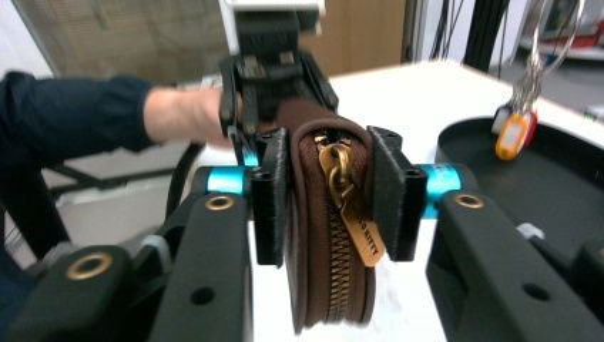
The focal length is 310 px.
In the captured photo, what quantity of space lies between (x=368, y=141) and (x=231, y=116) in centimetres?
12.4

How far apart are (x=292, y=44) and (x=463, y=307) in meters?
0.199

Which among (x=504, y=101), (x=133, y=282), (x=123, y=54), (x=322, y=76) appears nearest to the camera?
(x=133, y=282)

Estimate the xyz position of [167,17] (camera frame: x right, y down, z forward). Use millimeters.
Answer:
(-737, -839, 1689)

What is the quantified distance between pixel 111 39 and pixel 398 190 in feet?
6.718

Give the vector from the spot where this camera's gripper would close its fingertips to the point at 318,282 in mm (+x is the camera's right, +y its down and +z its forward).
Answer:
(-3, 35, 2)

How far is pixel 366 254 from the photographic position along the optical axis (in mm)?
100

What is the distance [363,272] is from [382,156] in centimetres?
4.0

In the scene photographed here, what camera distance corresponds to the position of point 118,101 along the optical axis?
33.1 centimetres

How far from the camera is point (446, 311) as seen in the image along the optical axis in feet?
0.239

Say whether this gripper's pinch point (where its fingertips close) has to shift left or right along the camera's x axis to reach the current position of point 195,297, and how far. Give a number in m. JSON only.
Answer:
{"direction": "left", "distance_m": 0.026}

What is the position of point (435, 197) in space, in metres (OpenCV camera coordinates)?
(0.038, 0.008, 0.088)

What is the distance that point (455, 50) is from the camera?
192.3 cm

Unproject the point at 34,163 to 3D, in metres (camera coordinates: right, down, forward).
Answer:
(-0.323, -0.009, 0.371)

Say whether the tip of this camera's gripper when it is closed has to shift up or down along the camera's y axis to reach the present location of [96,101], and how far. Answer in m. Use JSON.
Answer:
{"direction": "up", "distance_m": 0.080}

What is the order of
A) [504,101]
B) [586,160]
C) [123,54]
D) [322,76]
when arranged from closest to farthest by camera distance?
[322,76]
[586,160]
[504,101]
[123,54]

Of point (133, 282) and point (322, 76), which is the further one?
point (322, 76)

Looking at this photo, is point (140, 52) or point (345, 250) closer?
point (345, 250)

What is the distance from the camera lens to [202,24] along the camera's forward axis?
175.3 centimetres

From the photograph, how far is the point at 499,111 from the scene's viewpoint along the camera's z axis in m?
0.353

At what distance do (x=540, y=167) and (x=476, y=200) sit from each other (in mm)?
357

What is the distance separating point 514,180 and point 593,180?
73mm

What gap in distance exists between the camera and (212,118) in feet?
0.916

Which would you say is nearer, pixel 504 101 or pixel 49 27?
pixel 504 101

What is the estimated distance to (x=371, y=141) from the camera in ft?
0.352

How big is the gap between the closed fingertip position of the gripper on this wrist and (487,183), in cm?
29.7

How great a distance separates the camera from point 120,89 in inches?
13.07
